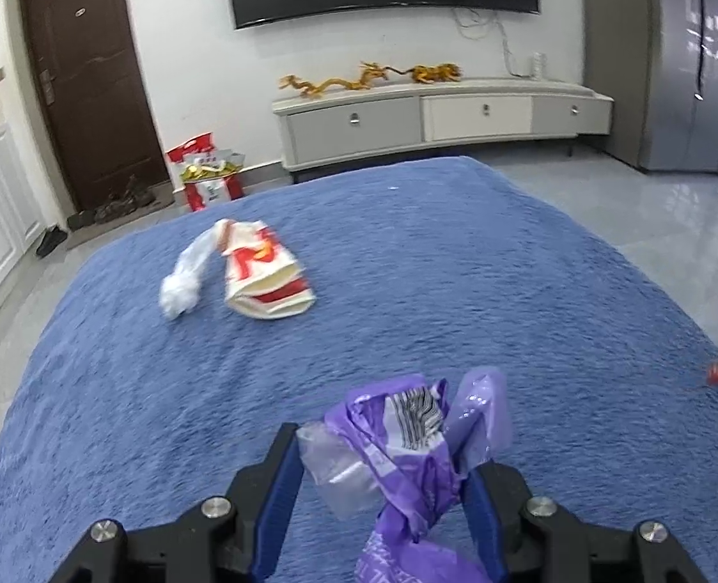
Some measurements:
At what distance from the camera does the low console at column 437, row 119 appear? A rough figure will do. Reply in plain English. Its depth is about 65 inches.
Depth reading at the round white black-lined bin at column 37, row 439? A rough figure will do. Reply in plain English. No round white black-lined bin in view, so I can't say.
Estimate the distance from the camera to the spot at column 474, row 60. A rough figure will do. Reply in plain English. 69 inches or so.
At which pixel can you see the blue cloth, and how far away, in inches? column 449, row 282, 12 inches
